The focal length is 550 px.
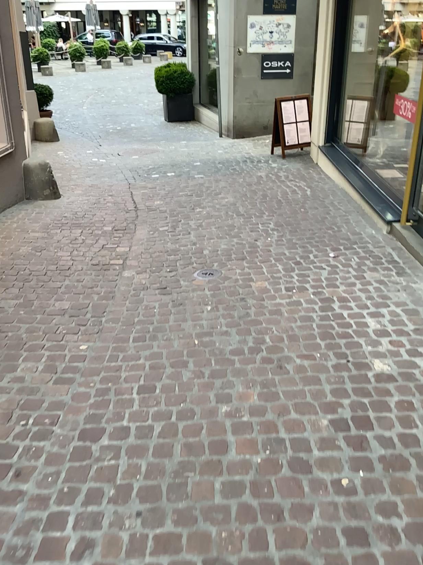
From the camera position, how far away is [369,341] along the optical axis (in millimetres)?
2954

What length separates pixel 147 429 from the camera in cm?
235

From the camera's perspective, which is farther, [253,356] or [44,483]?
[253,356]

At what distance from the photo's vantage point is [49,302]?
354 cm

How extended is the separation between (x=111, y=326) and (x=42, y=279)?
0.94m

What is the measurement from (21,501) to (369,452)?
1.30m

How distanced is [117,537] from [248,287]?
2121 millimetres

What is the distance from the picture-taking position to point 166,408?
248 cm

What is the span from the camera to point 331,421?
91.9 inches

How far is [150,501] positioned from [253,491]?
0.36 metres

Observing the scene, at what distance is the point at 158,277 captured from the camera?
12.9 feet

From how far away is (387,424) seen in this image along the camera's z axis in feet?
7.55

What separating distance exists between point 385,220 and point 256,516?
3486mm

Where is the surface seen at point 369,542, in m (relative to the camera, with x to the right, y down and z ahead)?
(0.50, 0.83, 1.78)

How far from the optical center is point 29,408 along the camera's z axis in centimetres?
249

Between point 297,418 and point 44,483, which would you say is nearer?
point 44,483

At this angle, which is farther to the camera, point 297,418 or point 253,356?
point 253,356

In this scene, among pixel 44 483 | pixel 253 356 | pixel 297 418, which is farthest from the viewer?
pixel 253 356

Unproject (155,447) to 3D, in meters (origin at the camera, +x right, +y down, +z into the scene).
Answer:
(-0.22, 0.66, 2.23)

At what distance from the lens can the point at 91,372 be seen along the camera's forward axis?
2773mm

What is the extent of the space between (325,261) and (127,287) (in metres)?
1.48

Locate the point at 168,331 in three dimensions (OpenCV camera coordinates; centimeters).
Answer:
(-25, 28, 317)

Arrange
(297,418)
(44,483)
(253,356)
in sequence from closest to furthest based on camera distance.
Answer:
(44,483) → (297,418) → (253,356)
